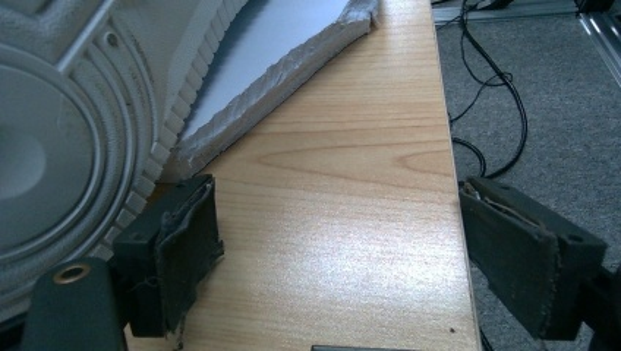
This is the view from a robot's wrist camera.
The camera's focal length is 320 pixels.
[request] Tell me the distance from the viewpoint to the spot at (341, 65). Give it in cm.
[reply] approximately 14.3 centimetres
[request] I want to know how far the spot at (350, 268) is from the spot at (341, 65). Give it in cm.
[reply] approximately 9.1 centimetres
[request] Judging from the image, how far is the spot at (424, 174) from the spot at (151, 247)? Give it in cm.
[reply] approximately 8.3 centimetres
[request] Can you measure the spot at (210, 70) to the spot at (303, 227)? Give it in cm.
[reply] approximately 7.1 centimetres
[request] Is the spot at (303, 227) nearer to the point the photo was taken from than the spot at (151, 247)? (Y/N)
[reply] N
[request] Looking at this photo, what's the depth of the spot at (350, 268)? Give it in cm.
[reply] approximately 9.3 centimetres
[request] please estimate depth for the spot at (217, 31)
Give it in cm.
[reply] approximately 11.0 centimetres
